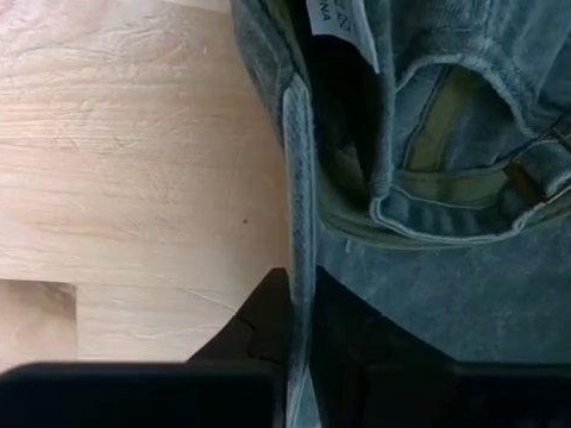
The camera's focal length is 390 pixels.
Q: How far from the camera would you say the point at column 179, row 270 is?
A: 14.7 cm.
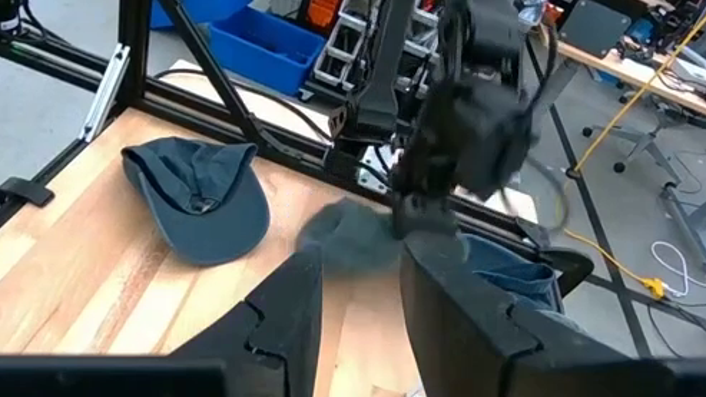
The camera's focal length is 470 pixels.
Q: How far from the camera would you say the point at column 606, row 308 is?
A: 215.3 cm.
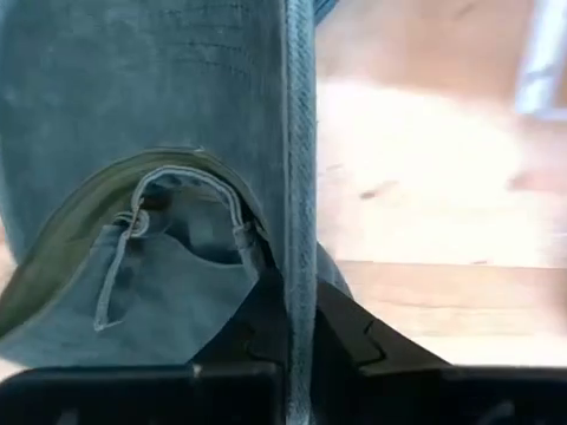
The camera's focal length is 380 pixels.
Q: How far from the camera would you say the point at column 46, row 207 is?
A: 17.1 cm.
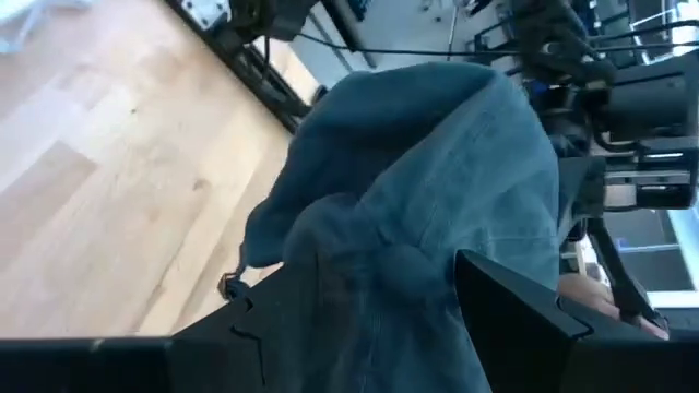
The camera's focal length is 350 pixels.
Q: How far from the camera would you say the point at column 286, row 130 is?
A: 74.0 cm.
